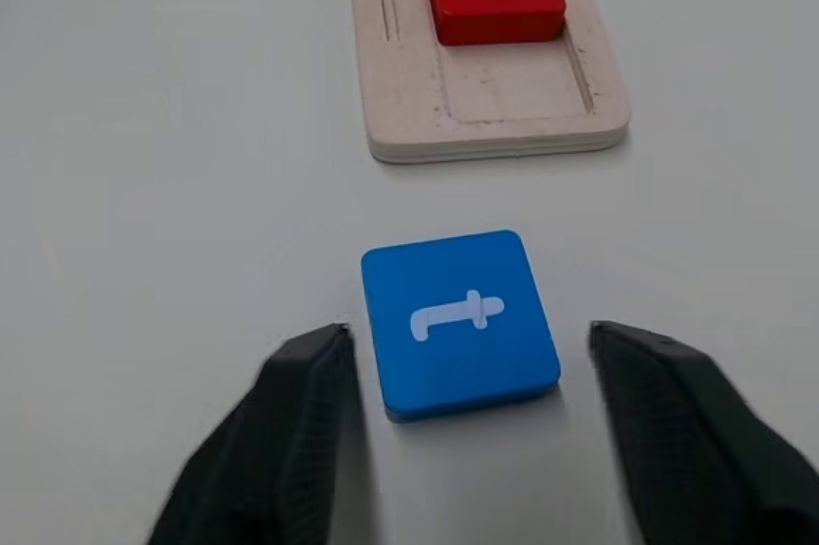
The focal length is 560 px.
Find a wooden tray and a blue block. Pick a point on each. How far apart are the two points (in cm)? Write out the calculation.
Wooden tray: pixel (439, 102), depth: about 12.9 cm
Blue block: pixel (461, 332), depth: about 9.9 cm
Offset in the image plane: about 5.1 cm
Depth offset = 12.9 - 9.9 = 3.0 cm
Total distance = sqrt(offset in the image plane^2 + depth offset^2) = sqrt(5.1^2 + 3.0^2) = 5.9 cm
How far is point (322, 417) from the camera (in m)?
0.085
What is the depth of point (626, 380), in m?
0.090
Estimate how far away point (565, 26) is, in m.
0.140
